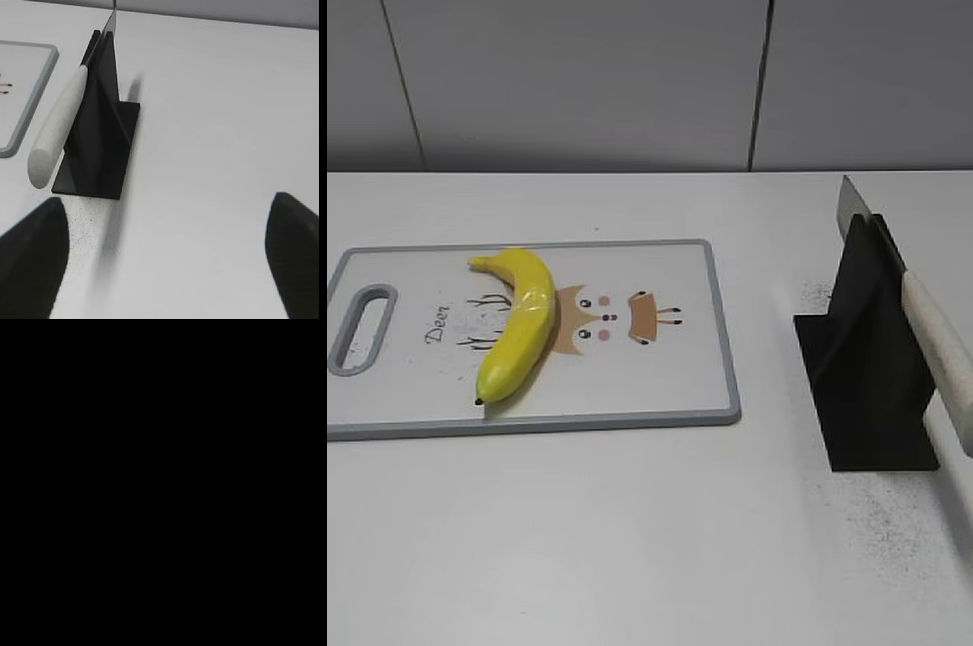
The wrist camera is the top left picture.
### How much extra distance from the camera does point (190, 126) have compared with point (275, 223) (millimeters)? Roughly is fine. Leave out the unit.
367

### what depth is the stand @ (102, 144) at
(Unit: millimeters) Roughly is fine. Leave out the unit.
418

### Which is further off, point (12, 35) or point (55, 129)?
point (12, 35)

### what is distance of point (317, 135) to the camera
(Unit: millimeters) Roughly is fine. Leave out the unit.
473

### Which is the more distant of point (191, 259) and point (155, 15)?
point (155, 15)

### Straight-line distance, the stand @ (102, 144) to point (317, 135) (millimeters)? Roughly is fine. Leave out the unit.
278

